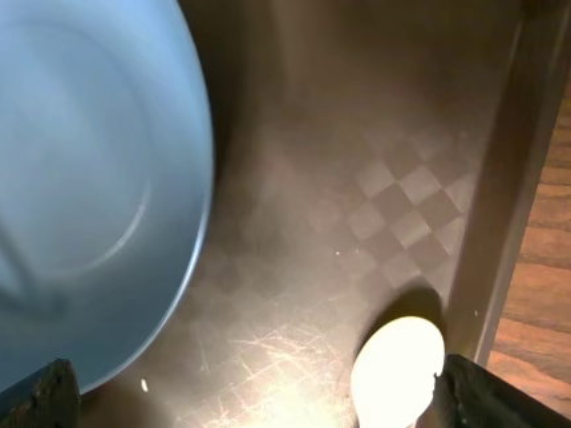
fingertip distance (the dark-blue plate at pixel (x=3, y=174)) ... 177mm
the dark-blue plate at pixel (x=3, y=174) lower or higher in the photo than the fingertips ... higher
